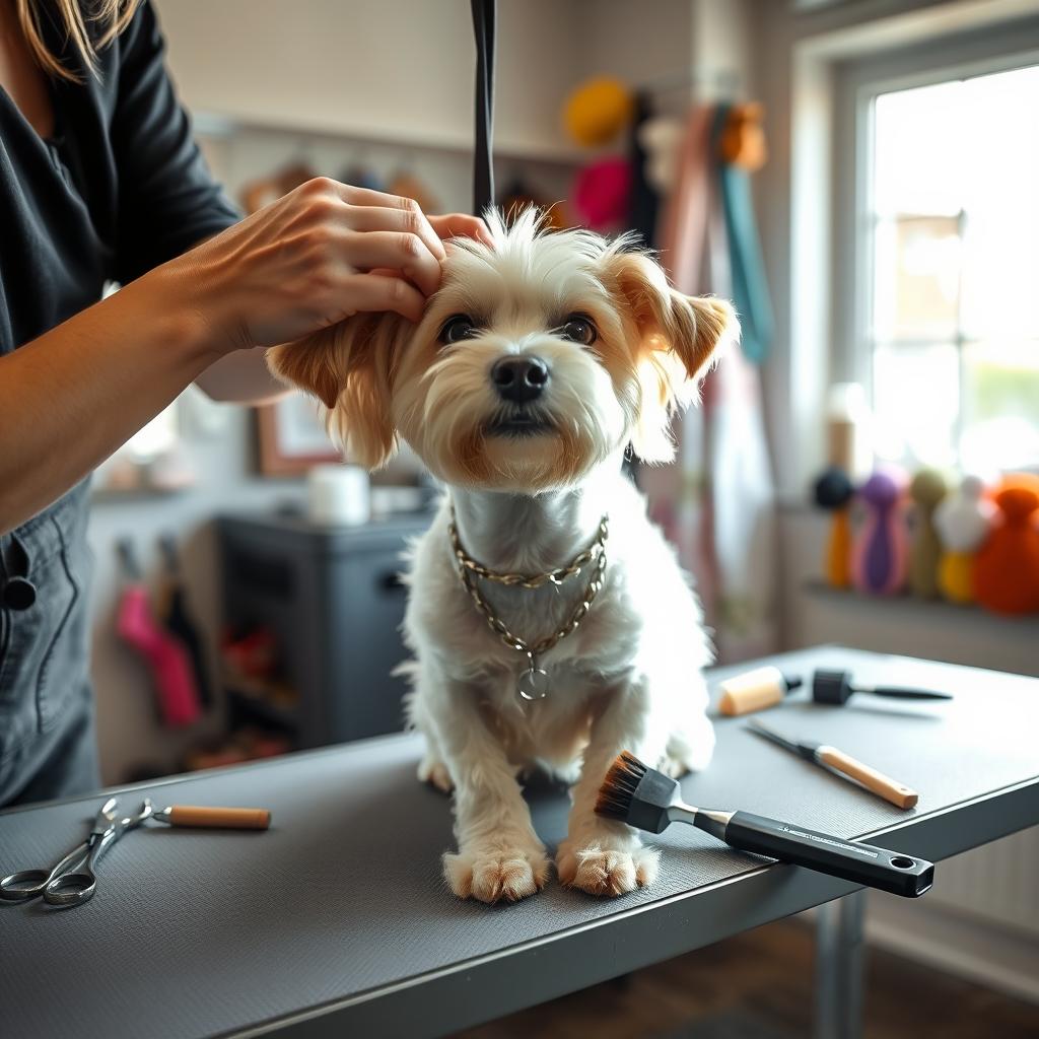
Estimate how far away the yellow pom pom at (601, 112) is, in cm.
272.9
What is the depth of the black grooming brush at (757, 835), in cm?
79.7
